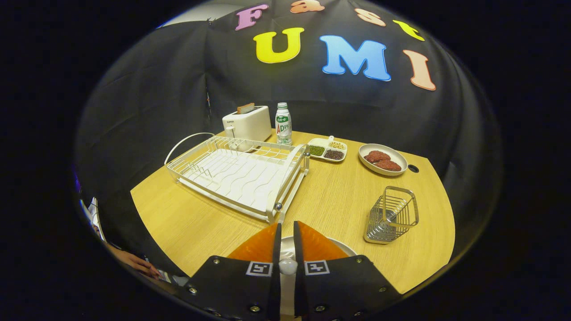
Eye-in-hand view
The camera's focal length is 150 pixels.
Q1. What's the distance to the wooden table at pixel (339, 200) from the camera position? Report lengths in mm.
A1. Estimated at 339mm.

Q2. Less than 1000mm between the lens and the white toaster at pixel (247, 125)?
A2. yes

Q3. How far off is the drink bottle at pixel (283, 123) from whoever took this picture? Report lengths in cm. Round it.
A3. I'd estimate 52cm.

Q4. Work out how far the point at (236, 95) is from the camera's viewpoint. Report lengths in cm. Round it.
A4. Its depth is about 77cm.

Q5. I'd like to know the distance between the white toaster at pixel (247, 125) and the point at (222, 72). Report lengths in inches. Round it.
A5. The distance is about 24in.

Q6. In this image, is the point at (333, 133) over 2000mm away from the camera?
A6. no

